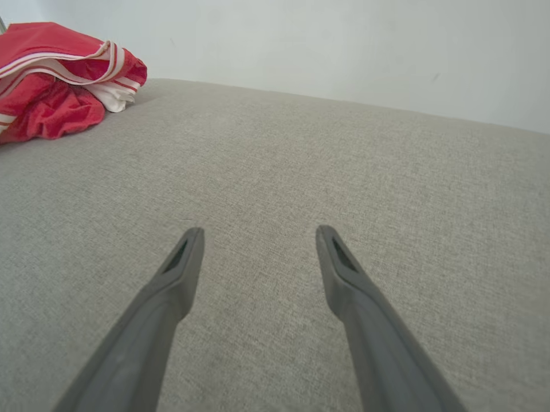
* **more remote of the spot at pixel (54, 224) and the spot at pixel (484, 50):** The spot at pixel (484, 50)
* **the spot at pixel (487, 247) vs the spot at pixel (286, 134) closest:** The spot at pixel (487, 247)
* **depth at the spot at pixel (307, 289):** 0.148 m
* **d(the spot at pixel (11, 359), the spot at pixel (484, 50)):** 0.632 m
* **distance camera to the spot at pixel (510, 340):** 0.120 m
